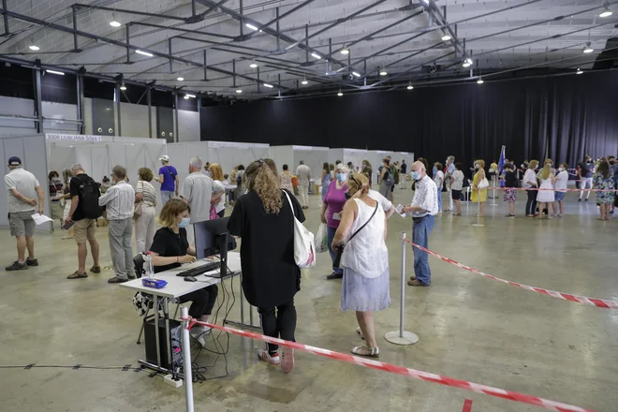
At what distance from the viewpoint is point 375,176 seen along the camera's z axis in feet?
66.7

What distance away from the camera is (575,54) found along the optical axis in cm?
1727

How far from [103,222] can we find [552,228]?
9.47 metres

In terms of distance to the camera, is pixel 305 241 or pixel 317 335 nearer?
pixel 305 241

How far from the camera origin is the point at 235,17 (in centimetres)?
1025

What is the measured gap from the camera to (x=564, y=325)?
3.59 meters

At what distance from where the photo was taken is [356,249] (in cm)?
281

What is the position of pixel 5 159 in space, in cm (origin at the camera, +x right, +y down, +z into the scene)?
(-677, -103, 937)

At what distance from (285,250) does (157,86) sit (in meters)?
20.4

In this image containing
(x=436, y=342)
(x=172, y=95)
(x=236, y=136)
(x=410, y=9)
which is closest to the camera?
(x=436, y=342)

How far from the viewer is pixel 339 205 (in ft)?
14.7

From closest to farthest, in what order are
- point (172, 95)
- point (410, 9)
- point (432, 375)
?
point (432, 375) → point (410, 9) → point (172, 95)

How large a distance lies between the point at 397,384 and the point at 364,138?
2173 centimetres

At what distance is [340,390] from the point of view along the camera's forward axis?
2592mm

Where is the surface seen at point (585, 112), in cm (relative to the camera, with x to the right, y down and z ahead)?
(1233, -415, 1872)

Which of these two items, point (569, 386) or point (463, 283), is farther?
point (463, 283)

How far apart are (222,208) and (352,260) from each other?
3.42 metres

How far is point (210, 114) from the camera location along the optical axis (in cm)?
2647

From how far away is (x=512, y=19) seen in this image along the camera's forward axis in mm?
12625

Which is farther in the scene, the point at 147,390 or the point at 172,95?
the point at 172,95

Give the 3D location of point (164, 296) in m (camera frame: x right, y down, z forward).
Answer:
(-0.89, 0.56, 2.58)

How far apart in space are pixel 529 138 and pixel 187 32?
16.3 metres

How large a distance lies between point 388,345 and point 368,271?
78 cm
